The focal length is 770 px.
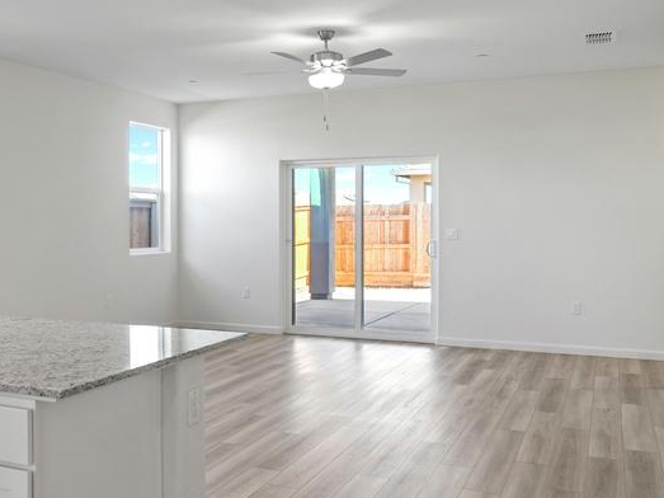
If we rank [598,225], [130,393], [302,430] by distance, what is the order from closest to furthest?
[130,393]
[302,430]
[598,225]

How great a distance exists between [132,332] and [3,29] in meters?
3.47

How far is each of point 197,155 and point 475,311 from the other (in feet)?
11.4

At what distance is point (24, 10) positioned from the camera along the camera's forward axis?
465cm

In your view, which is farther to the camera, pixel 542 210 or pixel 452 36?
pixel 542 210

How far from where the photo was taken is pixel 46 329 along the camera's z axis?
2624 millimetres

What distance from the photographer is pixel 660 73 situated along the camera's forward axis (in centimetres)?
716

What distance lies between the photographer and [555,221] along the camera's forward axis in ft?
24.5

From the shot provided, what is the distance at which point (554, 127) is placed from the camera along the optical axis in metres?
7.44

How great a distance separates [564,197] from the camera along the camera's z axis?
7441mm

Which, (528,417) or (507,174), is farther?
(507,174)

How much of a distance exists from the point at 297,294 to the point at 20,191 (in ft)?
11.0

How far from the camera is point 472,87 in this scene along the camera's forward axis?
7.67 m

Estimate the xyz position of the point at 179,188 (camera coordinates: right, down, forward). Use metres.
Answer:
(-1.76, -0.70, 8.71)

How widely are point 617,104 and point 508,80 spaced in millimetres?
980

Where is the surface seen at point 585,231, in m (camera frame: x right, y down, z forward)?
(2.31, -0.16, 7.40)

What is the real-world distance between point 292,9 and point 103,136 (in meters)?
3.15

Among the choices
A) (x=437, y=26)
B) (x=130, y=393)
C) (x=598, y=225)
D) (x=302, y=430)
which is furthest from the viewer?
(x=598, y=225)

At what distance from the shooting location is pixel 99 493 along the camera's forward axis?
2.00m

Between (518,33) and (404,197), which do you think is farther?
(404,197)

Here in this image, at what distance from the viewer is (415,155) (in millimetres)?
7934

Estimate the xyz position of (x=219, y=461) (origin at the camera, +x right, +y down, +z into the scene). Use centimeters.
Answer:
(-59, 110, 396)

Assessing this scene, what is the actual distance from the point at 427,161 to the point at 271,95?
1822 mm
